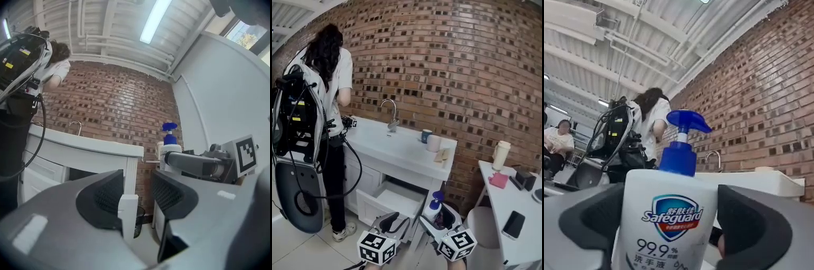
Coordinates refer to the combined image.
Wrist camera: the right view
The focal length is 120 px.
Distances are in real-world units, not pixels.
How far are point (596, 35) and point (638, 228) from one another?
8.217 feet

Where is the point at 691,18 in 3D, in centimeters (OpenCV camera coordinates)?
(20.2, -165.2, 128.4)

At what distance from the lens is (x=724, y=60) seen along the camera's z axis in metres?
1.279

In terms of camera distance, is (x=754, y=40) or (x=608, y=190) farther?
(x=754, y=40)

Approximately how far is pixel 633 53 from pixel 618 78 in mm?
861

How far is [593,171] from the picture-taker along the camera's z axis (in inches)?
20.51

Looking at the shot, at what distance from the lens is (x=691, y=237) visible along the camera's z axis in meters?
0.069

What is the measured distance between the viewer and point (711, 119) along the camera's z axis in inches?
45.61

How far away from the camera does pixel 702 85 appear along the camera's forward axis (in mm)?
1538

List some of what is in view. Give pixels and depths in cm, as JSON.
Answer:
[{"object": "soap bottle", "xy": [664, 238], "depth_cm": 6.3}]

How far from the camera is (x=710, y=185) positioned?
0.083m

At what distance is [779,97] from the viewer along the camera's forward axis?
628mm

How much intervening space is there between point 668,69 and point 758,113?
1940 millimetres

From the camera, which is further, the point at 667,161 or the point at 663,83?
the point at 663,83

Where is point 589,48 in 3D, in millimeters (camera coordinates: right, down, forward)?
(-1937, -1896, 1876)

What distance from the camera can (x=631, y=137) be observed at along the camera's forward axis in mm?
555

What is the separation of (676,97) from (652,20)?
4.500ft

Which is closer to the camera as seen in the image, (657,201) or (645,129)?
(657,201)
